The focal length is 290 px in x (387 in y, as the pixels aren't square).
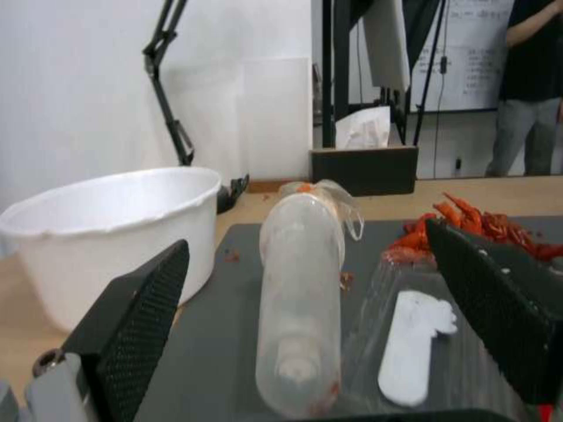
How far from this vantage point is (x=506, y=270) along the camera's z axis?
8.2 centimetres

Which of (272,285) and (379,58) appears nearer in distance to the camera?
(272,285)

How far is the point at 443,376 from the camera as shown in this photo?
0.710ft

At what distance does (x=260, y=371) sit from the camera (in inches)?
7.67

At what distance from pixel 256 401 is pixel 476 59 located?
273.9 centimetres

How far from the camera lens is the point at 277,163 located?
708mm

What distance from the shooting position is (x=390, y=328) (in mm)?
269

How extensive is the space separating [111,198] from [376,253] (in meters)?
0.387

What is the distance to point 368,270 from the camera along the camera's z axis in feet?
1.184

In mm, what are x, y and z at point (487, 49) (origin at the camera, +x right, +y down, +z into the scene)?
(1598, -972, 2211)

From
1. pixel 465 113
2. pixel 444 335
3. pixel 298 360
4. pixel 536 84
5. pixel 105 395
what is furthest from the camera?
pixel 465 113

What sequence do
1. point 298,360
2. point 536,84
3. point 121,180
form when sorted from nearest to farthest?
point 298,360
point 121,180
point 536,84

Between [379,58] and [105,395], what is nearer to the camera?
[105,395]

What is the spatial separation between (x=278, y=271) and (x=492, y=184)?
67.3 cm

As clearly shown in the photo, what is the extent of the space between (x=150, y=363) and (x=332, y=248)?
207mm

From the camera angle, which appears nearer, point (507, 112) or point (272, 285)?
point (272, 285)

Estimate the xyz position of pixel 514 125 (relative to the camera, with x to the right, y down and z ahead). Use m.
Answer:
(1.561, -0.458, 1.912)

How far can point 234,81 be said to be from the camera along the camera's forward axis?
70.8 cm

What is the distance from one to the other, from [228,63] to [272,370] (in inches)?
24.95

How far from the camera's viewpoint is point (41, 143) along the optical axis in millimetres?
770

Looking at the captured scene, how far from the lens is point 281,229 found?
0.264 m

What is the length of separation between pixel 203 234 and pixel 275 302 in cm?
14.5

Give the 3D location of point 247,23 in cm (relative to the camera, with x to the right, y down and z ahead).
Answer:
(-8.1, -34.4, 67.9)
